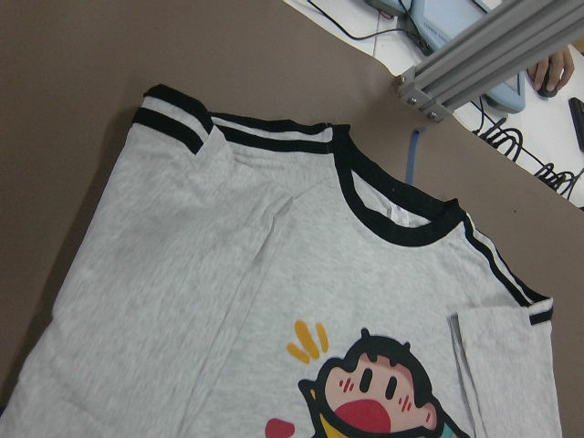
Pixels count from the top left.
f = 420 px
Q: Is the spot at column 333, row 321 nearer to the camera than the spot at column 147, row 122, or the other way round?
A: spot at column 147, row 122
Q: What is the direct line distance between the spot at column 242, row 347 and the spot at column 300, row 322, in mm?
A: 52
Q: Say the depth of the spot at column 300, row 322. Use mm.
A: 325
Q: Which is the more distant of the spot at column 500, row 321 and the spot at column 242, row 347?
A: spot at column 500, row 321
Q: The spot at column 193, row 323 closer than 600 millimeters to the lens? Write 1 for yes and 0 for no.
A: 1
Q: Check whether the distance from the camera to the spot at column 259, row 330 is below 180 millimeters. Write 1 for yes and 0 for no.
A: 0
